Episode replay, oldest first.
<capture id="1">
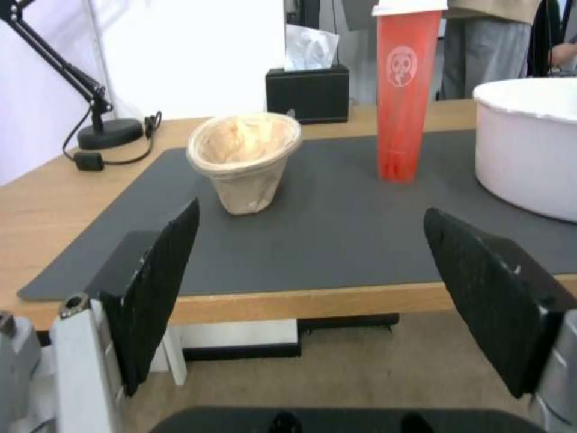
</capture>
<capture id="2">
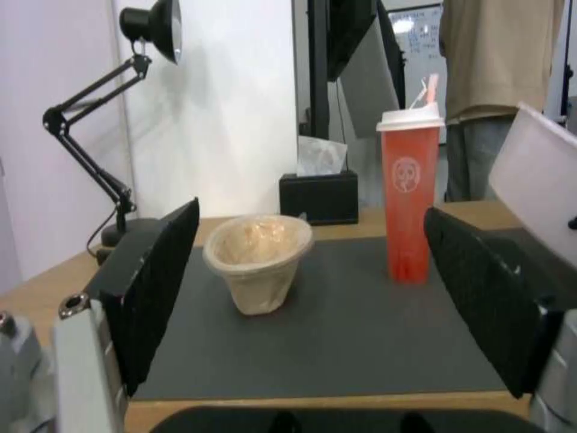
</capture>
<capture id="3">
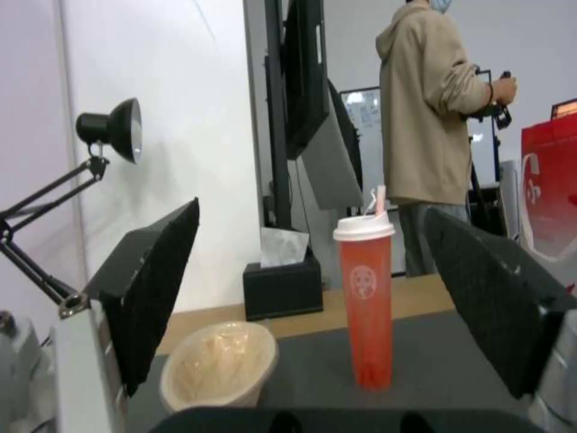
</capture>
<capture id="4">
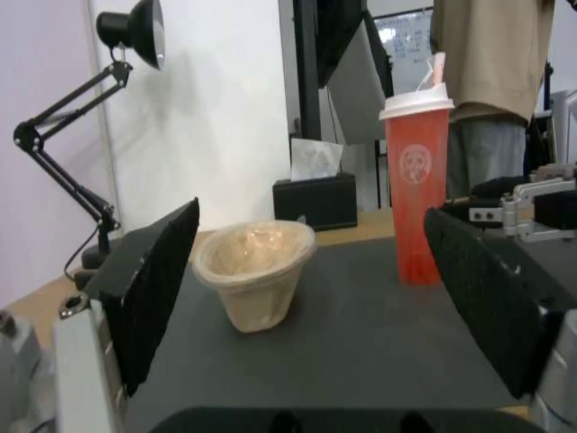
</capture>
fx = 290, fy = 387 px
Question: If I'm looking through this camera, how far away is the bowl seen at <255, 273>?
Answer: 28.5 centimeters.

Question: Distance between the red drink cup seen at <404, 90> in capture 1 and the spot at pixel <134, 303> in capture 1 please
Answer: 38.0 centimeters.

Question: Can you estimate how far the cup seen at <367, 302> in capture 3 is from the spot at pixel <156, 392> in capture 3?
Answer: 35.7 centimeters.

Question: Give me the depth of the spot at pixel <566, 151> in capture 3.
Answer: 42.4 centimeters.

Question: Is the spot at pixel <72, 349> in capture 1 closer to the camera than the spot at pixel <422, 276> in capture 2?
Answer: Yep.

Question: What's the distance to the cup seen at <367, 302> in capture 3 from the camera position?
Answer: 41.1 centimeters.

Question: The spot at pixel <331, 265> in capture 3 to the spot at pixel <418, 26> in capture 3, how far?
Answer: 206.6 centimeters.

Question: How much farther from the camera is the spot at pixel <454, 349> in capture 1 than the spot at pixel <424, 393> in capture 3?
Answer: 79.6 centimeters.

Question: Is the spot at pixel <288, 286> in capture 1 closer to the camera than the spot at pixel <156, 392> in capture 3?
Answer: Yep.

